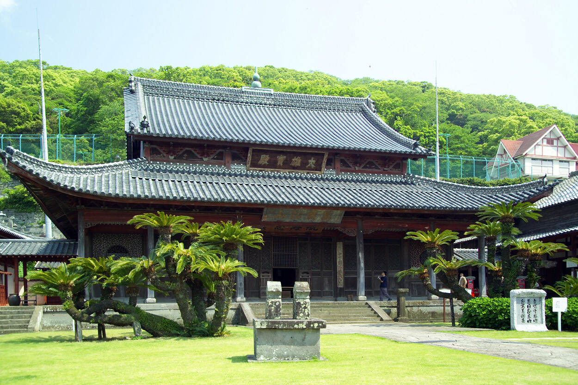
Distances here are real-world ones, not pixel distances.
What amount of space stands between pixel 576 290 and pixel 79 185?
17.5 m

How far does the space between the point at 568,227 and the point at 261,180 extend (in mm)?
15894

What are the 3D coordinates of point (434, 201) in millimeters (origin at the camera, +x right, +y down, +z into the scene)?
(6459, 389, 24391)

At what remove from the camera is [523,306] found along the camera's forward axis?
16.3m

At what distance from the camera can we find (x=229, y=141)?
24.7 m

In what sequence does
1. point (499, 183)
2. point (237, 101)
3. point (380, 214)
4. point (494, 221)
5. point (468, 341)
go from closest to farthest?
point (468, 341)
point (494, 221)
point (380, 214)
point (237, 101)
point (499, 183)

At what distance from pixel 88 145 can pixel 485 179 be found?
4168 centimetres

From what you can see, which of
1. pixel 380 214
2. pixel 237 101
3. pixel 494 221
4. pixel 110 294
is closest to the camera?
pixel 110 294

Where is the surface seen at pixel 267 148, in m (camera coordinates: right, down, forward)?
(-1.00, -2.06, 25.58)

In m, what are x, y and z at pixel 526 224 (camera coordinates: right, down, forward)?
(14.43, 1.97, 33.47)

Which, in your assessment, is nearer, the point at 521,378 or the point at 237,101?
the point at 521,378

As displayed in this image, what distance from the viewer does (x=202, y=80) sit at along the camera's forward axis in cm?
7444

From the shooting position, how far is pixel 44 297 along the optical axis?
103ft

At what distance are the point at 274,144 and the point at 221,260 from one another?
36.3 feet

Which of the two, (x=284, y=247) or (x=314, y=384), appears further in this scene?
(x=284, y=247)

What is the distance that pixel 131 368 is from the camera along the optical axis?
32.3ft

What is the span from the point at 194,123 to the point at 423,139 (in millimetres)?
43977

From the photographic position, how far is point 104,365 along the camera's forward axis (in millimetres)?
10227

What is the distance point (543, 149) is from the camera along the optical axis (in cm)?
6406

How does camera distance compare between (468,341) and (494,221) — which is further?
(494,221)

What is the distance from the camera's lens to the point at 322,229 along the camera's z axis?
82.4ft

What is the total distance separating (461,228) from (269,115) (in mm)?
11822

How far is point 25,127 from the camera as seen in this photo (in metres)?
59.9
